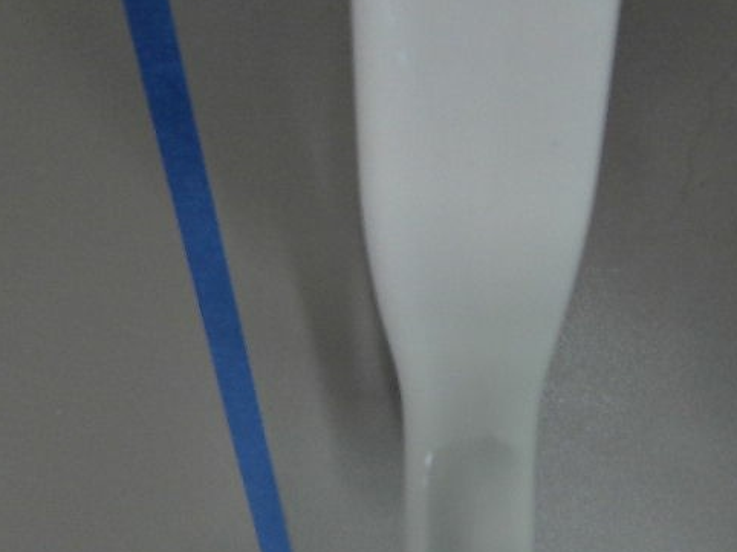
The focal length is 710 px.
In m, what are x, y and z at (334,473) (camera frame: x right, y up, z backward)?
(-0.010, -0.059, -0.211)

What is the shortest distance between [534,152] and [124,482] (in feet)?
0.531

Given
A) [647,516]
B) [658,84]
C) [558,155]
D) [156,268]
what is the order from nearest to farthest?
[558,155]
[658,84]
[156,268]
[647,516]

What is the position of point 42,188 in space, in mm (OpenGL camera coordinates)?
(-78, 21, -174)

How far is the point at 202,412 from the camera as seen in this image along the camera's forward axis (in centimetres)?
20.3

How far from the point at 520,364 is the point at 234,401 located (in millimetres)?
93

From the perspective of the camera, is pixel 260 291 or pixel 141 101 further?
pixel 260 291

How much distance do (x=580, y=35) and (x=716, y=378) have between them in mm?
112

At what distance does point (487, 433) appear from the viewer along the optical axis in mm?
140

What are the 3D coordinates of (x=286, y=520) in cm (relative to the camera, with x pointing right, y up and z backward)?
(-2.5, -7.6, -22.1)

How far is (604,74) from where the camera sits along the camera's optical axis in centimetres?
13.0

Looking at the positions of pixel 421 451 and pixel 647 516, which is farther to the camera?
pixel 647 516

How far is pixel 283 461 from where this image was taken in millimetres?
210

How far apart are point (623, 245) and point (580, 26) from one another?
0.218 feet

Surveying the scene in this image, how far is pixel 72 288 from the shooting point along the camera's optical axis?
187 millimetres

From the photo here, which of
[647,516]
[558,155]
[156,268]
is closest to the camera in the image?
[558,155]

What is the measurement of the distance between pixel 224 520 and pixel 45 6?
152mm

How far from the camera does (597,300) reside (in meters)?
0.179

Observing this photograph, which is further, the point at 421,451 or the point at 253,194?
the point at 253,194

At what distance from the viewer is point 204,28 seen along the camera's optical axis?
0.507 ft

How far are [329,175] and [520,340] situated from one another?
0.062 metres

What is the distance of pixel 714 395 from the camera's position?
7.50 inches

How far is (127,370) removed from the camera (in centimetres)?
19.8
